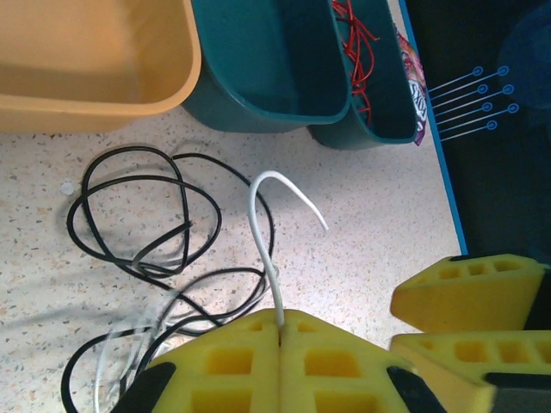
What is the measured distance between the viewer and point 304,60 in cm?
34.1

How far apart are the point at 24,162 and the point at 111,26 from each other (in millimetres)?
114

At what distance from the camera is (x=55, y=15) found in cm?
20.8

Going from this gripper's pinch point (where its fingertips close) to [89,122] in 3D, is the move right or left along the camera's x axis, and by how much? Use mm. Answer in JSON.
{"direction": "left", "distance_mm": 100}

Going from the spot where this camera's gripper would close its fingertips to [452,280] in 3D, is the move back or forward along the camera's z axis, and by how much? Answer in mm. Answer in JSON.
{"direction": "forward", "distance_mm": 60}

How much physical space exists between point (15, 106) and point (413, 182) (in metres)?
0.534

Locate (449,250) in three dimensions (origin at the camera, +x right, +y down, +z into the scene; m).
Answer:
(0.318, 0.082, 0.607)

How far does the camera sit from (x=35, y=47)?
7.75 inches

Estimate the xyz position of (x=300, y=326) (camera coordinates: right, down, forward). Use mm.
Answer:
(6, 29, 80)

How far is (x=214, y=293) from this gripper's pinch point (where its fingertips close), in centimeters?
17.0

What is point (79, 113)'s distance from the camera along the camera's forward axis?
0.148 m

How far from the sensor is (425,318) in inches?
6.24

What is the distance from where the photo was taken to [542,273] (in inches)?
5.43

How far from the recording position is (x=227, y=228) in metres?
0.274

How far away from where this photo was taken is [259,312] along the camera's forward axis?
3.38 inches

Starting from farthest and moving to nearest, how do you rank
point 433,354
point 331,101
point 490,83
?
1. point 490,83
2. point 331,101
3. point 433,354

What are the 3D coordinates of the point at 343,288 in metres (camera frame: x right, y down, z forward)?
(0.075, 0.090, 0.365)

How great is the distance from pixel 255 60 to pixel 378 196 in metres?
0.245

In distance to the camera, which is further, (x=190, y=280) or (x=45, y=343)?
(x=190, y=280)

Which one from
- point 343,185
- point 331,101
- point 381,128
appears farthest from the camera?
point 381,128

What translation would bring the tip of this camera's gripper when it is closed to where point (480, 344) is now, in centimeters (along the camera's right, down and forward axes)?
(6.9, 1.3, 2.1)

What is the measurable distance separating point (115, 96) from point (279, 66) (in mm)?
181

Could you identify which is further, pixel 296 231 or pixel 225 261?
pixel 296 231

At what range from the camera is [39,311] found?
6.96 inches

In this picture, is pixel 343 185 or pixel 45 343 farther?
pixel 343 185

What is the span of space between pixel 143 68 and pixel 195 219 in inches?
4.44

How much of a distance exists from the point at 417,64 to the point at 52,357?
621 millimetres
